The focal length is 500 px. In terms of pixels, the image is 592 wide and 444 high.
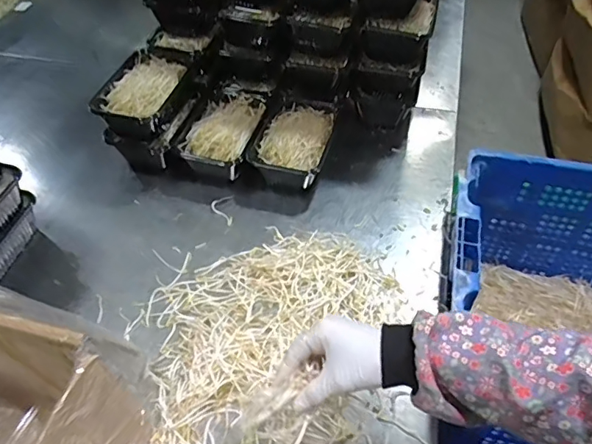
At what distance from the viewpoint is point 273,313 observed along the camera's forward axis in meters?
0.678

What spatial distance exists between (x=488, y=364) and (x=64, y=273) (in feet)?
1.997

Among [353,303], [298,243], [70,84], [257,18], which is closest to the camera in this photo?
[353,303]

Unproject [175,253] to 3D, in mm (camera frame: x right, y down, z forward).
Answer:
(-181, 47, 750)

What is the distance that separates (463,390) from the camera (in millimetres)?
420

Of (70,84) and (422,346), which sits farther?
(70,84)

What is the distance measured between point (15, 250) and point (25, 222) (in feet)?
0.145

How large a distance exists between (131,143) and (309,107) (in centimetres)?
31.3

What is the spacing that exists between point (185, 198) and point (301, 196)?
0.629ft

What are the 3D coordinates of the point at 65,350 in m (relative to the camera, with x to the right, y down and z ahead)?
(-0.208, 0.116, 0.449)

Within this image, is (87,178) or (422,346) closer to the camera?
(422,346)

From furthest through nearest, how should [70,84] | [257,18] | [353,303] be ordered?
[70,84], [257,18], [353,303]

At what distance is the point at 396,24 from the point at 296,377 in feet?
1.926

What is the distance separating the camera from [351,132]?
90.3cm

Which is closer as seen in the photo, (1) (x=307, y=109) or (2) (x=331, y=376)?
(2) (x=331, y=376)

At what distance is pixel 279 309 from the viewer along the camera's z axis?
0.675 m

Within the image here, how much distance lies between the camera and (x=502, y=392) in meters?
0.405

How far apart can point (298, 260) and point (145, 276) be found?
0.227m

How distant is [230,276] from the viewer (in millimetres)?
715

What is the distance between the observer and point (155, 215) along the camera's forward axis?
0.805 metres

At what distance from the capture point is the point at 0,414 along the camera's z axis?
61.4 cm

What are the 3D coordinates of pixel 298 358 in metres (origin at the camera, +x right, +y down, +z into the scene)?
(0.002, 0.129, 0.470)

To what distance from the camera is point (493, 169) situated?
30.85 inches
